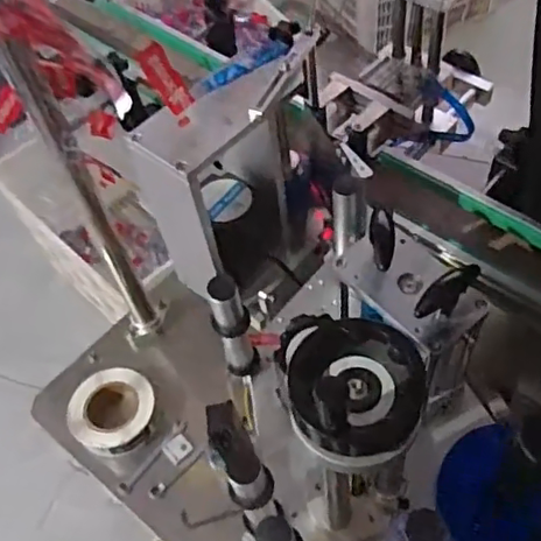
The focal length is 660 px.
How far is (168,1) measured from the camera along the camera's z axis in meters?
2.100

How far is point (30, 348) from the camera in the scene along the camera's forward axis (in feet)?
6.471

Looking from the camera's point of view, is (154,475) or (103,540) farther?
(103,540)

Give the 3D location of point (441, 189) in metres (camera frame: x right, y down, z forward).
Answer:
(0.225, -0.106, 0.854)

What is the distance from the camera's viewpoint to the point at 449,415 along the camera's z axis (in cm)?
69.2

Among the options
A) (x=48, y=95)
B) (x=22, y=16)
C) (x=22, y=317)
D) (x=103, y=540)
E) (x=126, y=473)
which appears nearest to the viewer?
(x=22, y=16)

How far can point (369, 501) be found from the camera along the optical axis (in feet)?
2.036

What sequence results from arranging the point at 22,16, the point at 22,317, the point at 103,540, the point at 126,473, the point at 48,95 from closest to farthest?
1. the point at 22,16
2. the point at 48,95
3. the point at 126,473
4. the point at 103,540
5. the point at 22,317

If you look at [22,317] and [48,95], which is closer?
[48,95]

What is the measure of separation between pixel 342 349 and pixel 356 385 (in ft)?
0.091

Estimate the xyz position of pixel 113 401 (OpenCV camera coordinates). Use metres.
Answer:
(-0.233, 0.197, 1.006)

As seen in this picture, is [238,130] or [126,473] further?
[126,473]

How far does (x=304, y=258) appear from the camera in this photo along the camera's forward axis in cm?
86.7

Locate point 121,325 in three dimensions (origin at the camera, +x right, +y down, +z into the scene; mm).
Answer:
(-250, 95, 1143)

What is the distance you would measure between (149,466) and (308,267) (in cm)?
39.6

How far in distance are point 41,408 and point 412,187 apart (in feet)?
2.215

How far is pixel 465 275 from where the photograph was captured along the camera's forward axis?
1.857 ft

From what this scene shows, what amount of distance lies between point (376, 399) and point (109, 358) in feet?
2.366

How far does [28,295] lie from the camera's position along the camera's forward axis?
6.477 ft

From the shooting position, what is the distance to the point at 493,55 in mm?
2135

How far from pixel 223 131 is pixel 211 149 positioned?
0.024 m

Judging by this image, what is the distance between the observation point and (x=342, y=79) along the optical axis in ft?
3.121

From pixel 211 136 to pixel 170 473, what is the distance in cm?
55.1
